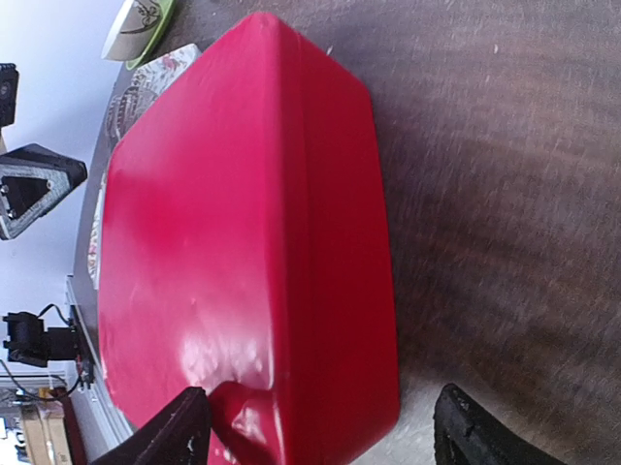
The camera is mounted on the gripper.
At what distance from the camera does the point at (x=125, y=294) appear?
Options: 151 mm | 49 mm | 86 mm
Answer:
151 mm
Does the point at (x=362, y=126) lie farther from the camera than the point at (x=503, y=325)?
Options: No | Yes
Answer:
Yes
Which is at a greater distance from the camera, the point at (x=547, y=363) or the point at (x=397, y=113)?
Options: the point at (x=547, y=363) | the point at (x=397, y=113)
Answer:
the point at (x=397, y=113)
